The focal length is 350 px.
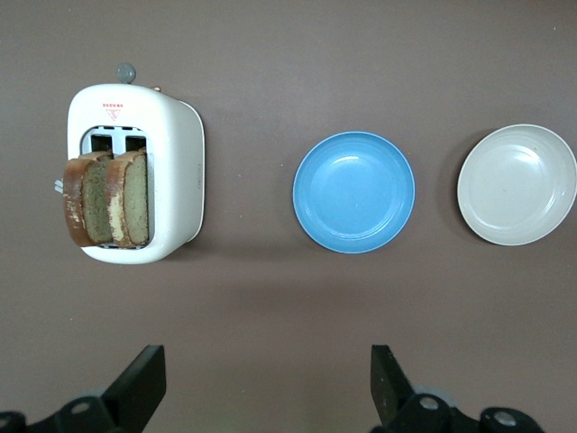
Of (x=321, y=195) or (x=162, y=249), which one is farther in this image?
(x=321, y=195)

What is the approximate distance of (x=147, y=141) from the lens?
420 mm

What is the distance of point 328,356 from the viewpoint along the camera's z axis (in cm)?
63.9

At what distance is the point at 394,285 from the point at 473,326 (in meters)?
0.168

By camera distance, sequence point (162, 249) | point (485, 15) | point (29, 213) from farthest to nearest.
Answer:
point (29, 213), point (485, 15), point (162, 249)

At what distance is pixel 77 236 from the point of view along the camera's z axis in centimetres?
37.7

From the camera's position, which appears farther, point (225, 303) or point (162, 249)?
point (225, 303)

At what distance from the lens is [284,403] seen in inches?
25.79

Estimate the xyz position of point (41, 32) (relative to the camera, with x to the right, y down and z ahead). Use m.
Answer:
(-0.392, -0.295, 0.546)

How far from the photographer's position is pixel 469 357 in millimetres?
640

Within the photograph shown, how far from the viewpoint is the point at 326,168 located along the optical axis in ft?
1.891

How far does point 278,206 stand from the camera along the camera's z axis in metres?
0.594

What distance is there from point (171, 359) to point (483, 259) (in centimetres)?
58.9

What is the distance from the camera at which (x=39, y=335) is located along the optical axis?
63.1 cm

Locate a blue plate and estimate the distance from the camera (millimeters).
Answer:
(353, 191), 584 millimeters

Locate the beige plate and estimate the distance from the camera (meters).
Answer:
(516, 185), 0.582 meters

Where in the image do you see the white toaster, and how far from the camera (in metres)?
[176,180], 0.445 metres

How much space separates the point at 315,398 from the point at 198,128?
525 mm

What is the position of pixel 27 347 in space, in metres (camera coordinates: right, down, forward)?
(-0.484, 0.234, 0.635)

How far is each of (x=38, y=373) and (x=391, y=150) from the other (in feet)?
2.462
